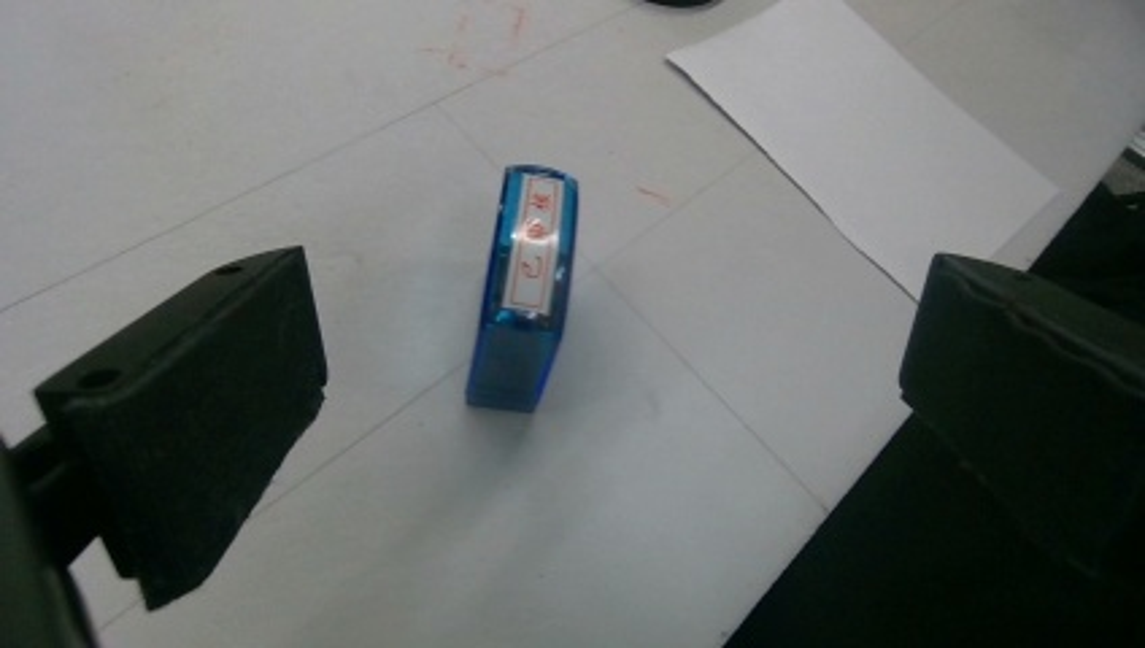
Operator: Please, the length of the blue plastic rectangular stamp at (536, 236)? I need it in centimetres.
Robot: 6.8 cm
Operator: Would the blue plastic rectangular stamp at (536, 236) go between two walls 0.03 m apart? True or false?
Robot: true
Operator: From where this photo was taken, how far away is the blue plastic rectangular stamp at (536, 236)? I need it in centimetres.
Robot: 13.5 cm
